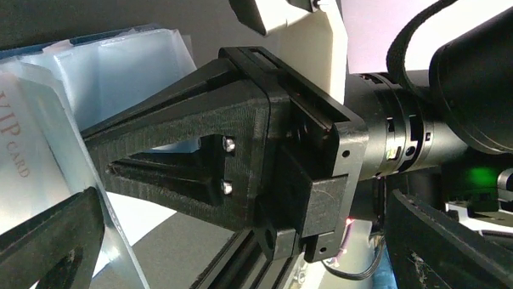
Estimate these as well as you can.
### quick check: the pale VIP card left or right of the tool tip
left

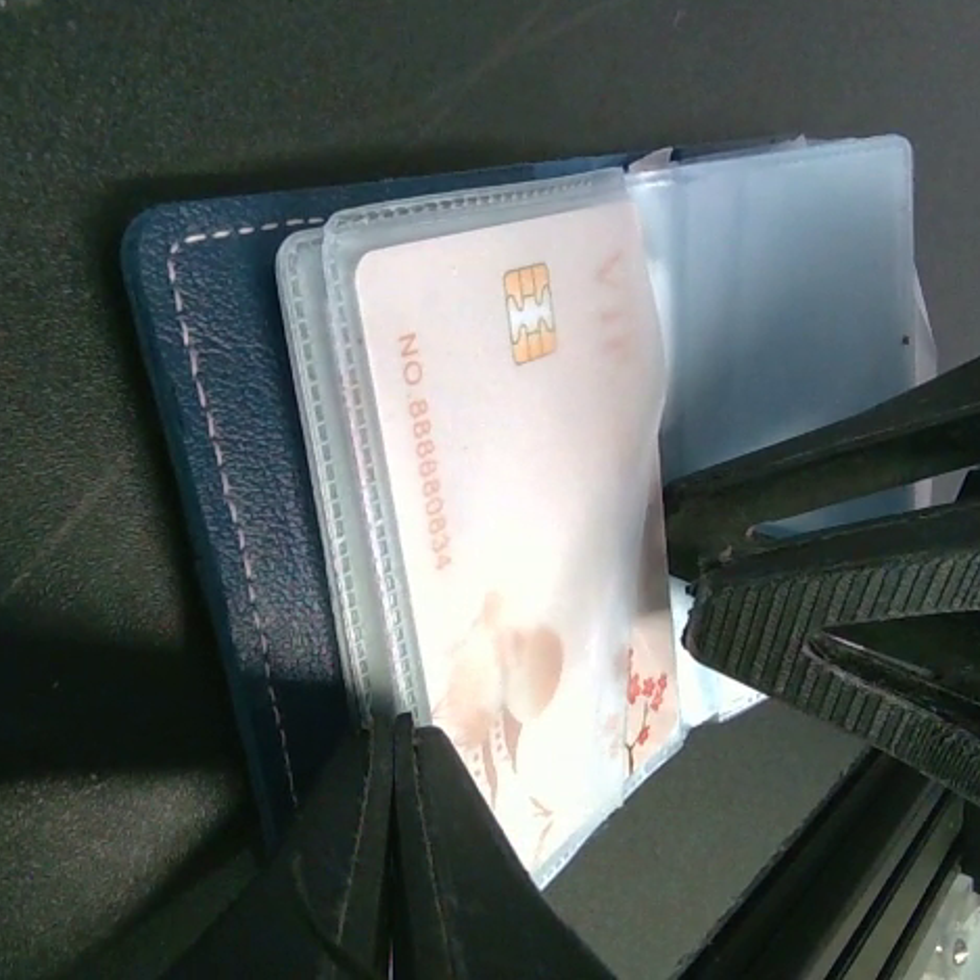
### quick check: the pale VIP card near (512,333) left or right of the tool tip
right

